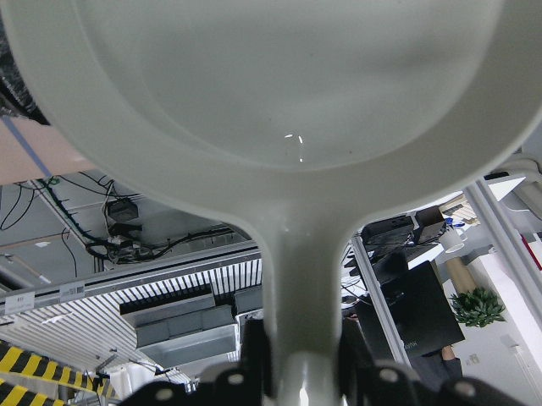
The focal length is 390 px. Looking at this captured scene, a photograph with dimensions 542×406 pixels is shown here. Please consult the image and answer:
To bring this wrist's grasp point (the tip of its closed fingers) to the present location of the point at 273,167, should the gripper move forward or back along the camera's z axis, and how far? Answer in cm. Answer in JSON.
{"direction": "forward", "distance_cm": 3.4}

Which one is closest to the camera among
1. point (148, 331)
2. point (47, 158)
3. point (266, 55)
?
point (266, 55)

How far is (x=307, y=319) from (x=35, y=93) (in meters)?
0.124

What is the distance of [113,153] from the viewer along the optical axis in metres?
0.153

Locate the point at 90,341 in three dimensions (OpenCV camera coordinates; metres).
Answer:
(-0.698, 0.530, 1.503)

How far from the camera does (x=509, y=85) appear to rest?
0.165 meters

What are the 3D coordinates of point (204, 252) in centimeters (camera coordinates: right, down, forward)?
(-21.6, 15.7, 124.6)

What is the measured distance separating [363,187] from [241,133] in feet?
0.222

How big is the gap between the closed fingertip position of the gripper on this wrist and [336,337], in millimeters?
27

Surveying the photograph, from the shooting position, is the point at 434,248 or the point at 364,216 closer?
the point at 364,216

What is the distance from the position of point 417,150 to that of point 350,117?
0.037 m

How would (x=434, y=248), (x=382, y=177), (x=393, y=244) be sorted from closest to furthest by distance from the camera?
(x=382, y=177) → (x=393, y=244) → (x=434, y=248)

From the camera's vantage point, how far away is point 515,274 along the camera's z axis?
616 millimetres

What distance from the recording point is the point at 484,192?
0.676 meters

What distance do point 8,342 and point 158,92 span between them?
1.451 m

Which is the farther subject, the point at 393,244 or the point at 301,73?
the point at 393,244

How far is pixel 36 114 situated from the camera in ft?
1.344

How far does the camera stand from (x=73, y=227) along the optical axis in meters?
2.068

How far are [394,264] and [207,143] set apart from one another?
5.496ft

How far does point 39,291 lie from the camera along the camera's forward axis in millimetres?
1156

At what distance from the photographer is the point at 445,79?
189 mm

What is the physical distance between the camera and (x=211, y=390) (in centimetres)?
11.0

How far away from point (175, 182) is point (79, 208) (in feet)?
6.554

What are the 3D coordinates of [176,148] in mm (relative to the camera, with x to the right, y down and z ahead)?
(-44, -25, 182)

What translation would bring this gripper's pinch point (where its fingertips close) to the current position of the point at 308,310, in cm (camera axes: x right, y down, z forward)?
(0.1, -2.0, -2.3)

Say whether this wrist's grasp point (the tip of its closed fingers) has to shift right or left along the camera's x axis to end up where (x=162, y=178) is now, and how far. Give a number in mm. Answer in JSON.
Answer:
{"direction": "left", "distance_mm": 56}
